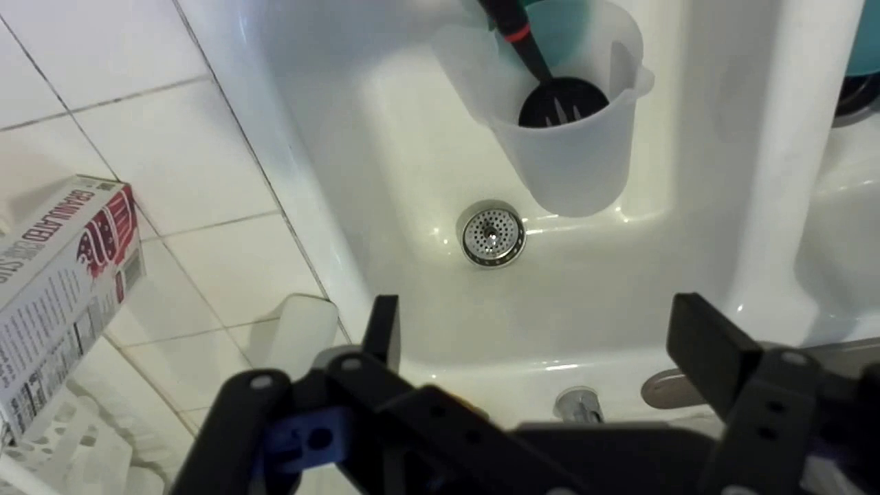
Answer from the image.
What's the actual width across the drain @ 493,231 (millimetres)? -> Looks like 79 mm.
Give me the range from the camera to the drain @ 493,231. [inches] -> Its depth is about 25.0 in.
